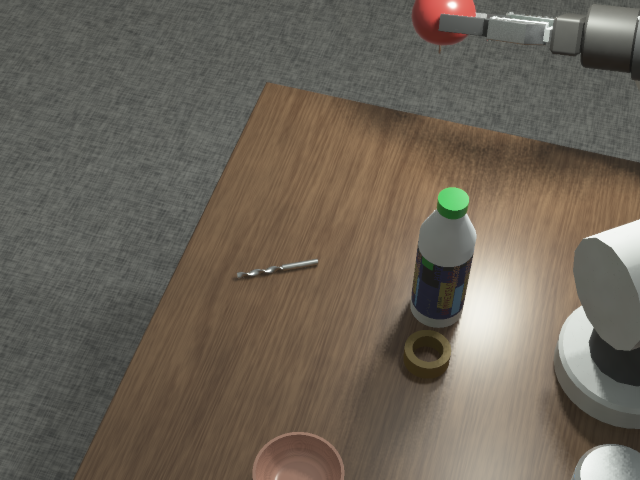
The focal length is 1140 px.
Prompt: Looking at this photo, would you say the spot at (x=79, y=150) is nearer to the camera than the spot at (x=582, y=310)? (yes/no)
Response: no

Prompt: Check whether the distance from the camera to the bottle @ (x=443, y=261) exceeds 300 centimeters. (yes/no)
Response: no

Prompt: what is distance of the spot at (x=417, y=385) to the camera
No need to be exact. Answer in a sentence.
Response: In this image, the depth of the spot at (x=417, y=385) is roughly 117 centimeters.

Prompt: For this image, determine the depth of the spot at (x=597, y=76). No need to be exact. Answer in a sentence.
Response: The distance between the camera and the spot at (x=597, y=76) comes out to 239 centimeters.

